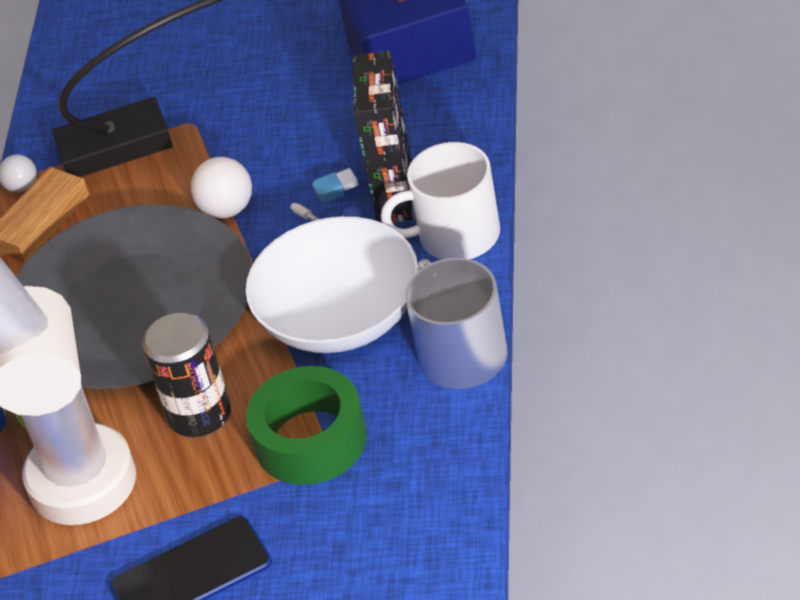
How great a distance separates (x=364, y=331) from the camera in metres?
2.344

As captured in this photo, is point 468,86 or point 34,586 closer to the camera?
point 34,586

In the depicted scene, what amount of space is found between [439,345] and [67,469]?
383mm

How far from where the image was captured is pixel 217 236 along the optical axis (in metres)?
2.521

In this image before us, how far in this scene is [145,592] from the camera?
2.216 m

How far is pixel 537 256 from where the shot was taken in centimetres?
355.0

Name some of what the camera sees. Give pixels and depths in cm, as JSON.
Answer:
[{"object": "phone", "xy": [197, 566], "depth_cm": 222.8}]

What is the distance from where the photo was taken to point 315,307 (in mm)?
2449

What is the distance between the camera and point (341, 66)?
271.9 cm

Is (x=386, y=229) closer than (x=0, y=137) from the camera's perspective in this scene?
Yes

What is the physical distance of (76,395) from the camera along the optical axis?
2.219 meters

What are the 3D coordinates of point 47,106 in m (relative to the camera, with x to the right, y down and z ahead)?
(-0.415, -0.228, 2.748)

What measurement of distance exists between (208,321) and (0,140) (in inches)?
62.06

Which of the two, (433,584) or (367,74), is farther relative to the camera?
(367,74)

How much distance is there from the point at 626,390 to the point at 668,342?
108 millimetres

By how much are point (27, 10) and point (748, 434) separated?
1626 mm

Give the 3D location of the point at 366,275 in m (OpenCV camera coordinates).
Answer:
(-0.035, -0.026, 2.464)

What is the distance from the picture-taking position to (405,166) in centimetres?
249.5
